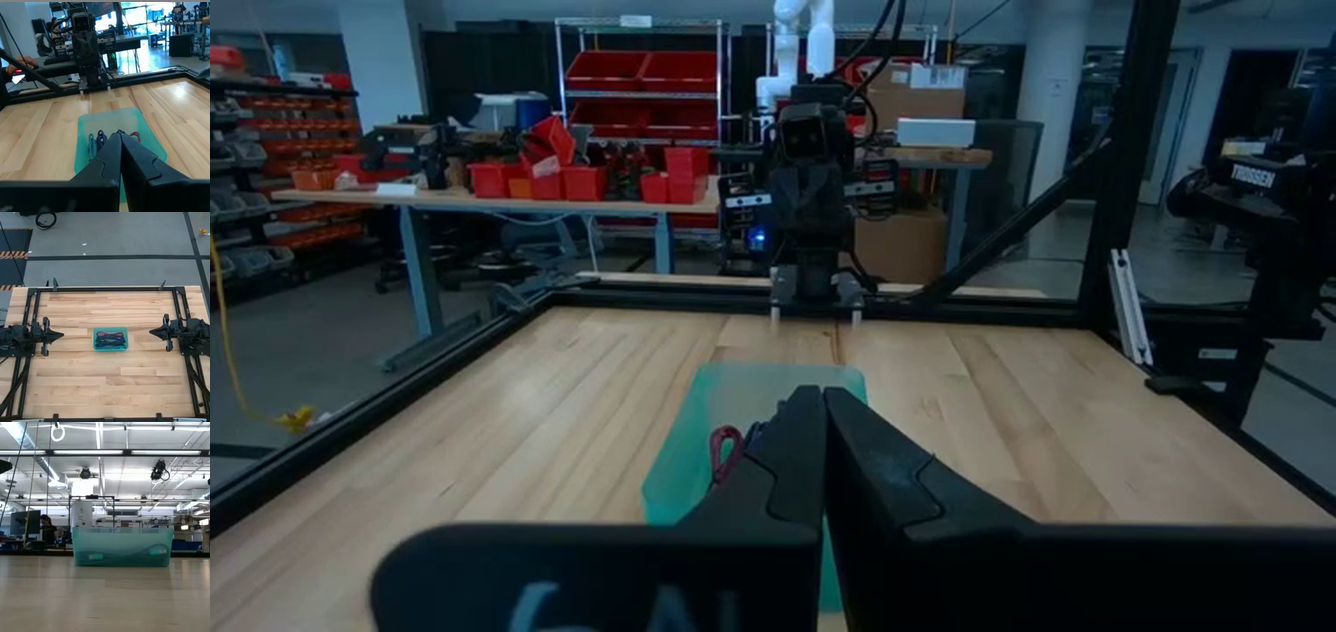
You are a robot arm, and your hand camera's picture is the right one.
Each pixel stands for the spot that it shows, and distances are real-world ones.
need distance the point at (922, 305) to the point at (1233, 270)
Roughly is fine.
About 480 centimetres, straight-line.

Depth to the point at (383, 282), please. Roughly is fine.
Maybe 360 centimetres.

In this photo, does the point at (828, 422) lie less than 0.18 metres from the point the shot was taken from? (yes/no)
yes

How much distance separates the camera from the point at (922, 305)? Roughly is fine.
I'd estimate 77 centimetres.

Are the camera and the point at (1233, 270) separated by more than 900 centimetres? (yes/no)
no

